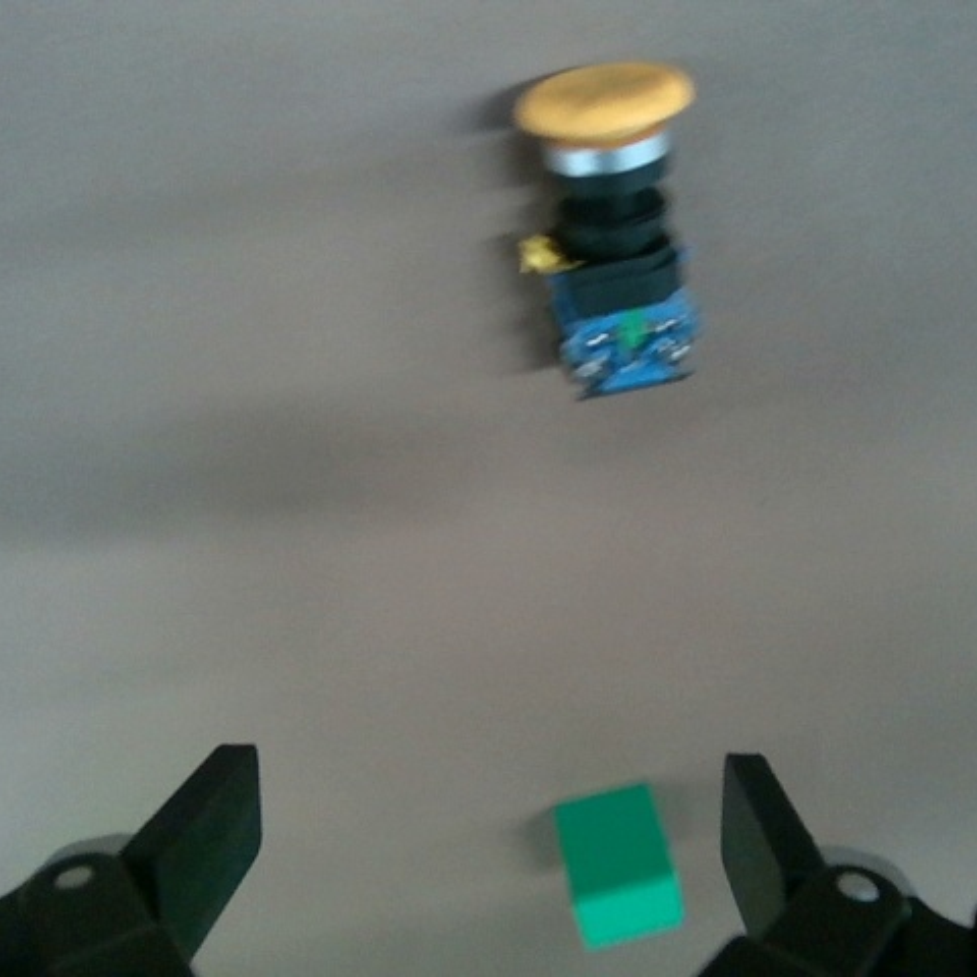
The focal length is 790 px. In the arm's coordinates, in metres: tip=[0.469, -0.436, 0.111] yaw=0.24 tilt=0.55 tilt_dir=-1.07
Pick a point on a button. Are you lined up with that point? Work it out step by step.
Button: at (613, 235)
Going straight down, the gripper lands at: (450, 479)
Gap right in the image ≈ 0.045 m
Gap up in the image ≈ 0.087 m
Image right, in the arm's axes = (cos(yaw), sin(yaw)) = (cos(0.24), sin(0.24)) = (0.971, 0.238)
Image up, in the arm's axes = (-sin(yaw), cos(yaw)) = (-0.238, 0.971)
Move = gap right · image right + gap up · image up = 0.045 · (0.971, 0.238) + 0.087 · (-0.238, 0.971) = (0.023, 0.095) m
New position = tip + move = (0.469, -0.436) + (0.023, 0.095) = (0.492, -0.341) m
Length of the move = √(0.023² + 0.095²) = 0.098 m
Lined up (within 0.02 m)? 0.098 ≥ 0.02, so no
